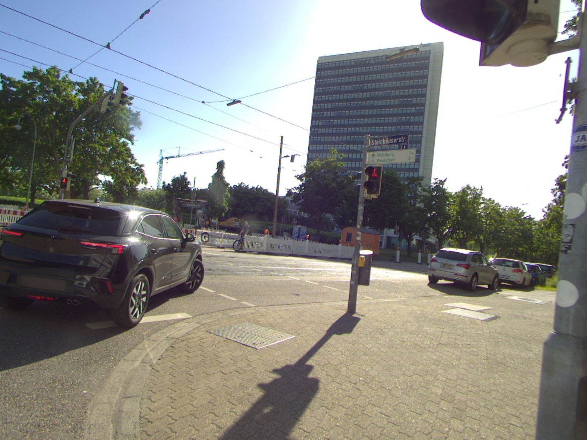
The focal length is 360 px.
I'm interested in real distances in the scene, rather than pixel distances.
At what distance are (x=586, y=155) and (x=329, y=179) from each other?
34240 millimetres

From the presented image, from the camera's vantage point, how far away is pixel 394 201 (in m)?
43.4

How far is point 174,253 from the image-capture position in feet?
19.8

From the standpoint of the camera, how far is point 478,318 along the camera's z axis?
8329 millimetres

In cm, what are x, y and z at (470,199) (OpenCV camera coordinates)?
(3016, -334, 6205)

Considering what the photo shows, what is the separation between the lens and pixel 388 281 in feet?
47.7

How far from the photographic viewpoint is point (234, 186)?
2632 inches

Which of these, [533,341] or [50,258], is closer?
[50,258]

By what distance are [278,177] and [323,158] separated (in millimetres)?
5744

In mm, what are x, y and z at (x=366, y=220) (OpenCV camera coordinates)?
(8883, 131, 44352)

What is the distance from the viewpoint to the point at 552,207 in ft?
97.2

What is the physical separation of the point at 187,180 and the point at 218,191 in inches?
519

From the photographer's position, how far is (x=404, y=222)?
5021 centimetres

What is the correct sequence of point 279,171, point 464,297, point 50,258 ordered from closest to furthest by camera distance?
point 50,258, point 464,297, point 279,171

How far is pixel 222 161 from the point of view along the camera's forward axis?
3093 centimetres

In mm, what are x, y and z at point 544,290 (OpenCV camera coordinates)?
(13375, 3644, 19270)

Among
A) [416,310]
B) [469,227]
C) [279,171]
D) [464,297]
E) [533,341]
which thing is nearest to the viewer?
[533,341]

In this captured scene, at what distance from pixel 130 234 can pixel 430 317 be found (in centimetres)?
622

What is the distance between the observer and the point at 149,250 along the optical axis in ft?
16.4

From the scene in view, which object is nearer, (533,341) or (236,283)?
(533,341)

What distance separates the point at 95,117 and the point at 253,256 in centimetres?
2820

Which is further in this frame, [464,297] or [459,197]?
[459,197]

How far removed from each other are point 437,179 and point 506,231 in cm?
1955
